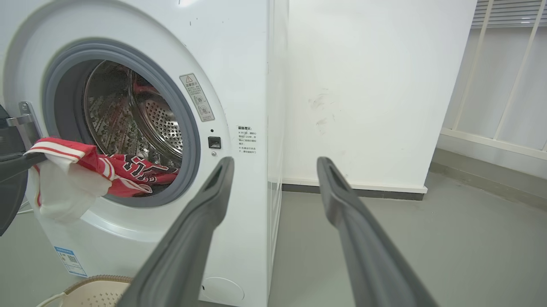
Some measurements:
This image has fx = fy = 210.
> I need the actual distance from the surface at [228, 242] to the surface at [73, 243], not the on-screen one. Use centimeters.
44.0cm
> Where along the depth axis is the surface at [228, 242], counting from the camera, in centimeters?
45.2cm
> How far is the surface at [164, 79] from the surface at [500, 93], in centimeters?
161.1cm
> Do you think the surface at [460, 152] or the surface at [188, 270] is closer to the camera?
the surface at [188, 270]
